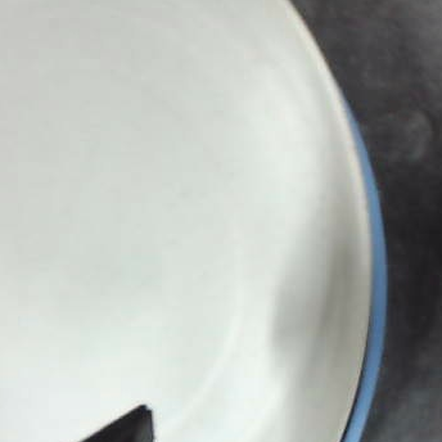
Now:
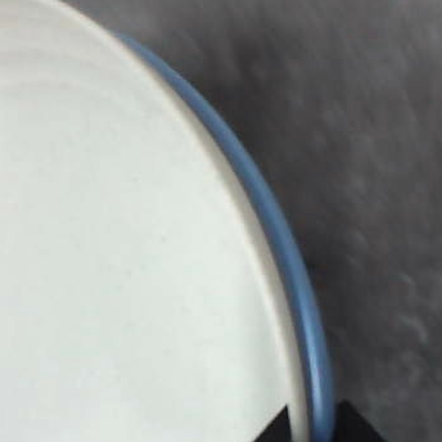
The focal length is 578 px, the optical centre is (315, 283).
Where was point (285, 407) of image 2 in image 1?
moved
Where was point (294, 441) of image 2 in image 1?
on the gripper
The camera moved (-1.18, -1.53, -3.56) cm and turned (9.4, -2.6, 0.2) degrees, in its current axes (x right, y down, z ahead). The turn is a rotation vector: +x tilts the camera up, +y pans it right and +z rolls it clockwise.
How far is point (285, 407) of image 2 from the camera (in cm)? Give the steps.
In image 1: it moved, so can't triangulate
Estimated depth ~ 11.6 cm
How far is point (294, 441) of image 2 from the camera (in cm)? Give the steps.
In image 1: it moves with the camera, so can't triangulate
Estimated depth ~ 10.4 cm
